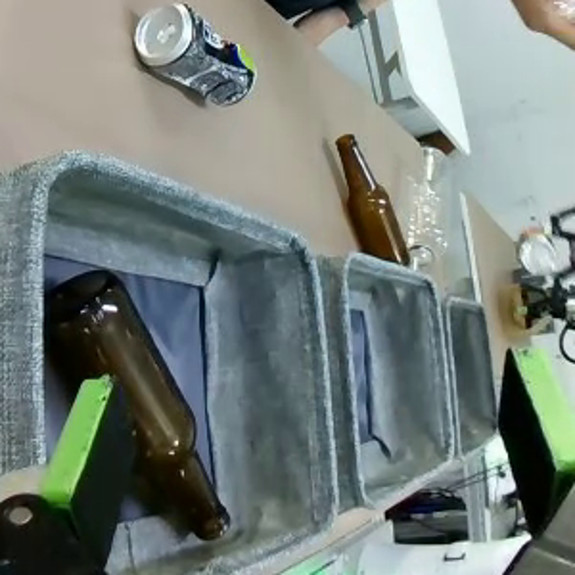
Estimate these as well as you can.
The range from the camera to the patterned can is 502 millimetres.
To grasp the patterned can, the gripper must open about 49 millimetres.
